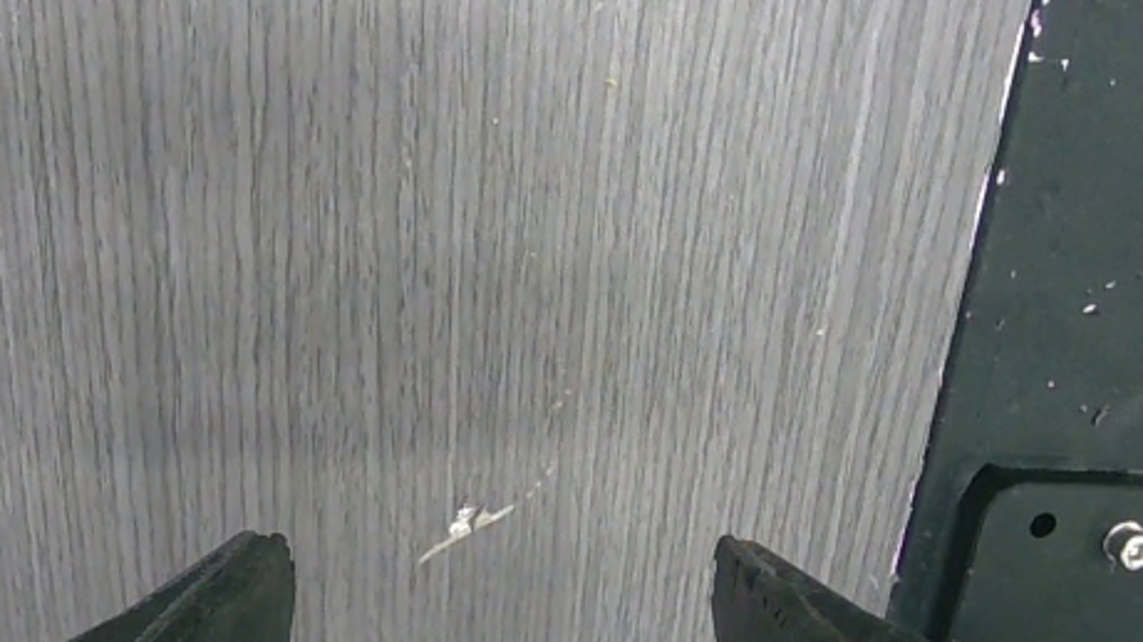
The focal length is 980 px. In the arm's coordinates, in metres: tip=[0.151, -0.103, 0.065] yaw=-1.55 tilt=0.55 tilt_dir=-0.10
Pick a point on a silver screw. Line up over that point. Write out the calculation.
Silver screw: at (1126, 544)
Going straight down, the gripper lands at: (481, 440)
Error right in the picture ≈ 0.150 m
Error up in the picture ≈ -0.030 m
Picture right, in the arm's axes = (cos(yaw), sin(yaw)) = (cos(-1.55), sin(-1.55)) = (0.021, -1.000)
Picture up, in the arm's axes = (-sin(yaw), cos(yaw)) = (1.000, 0.021)
Move = error right · picture right + error up · picture up = 0.150 · (0.021, -1.000) + (-0.030) · (1.000, 0.021) = (-0.027, -0.151) m
New position = tip + move = (0.151, -0.103) + (-0.027, -0.151) = (0.124, -0.254) m
Distance to move = √((-0.027)² + (-0.151)²) = 0.153 m
Lined up before moving (within 0.02 m)? 0.153 ≥ 0.02, so no
